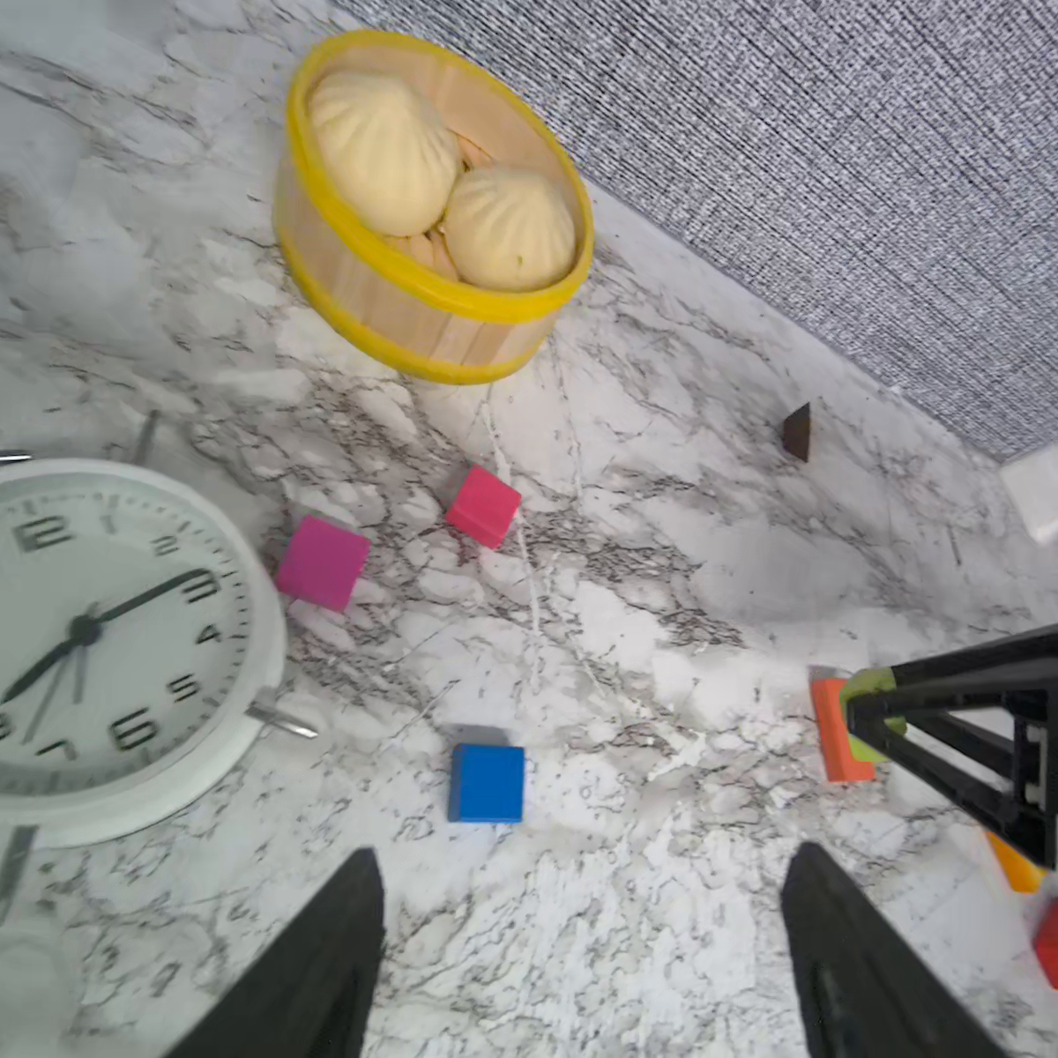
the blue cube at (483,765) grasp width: 0.03 metres
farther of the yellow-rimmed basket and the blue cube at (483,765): the yellow-rimmed basket
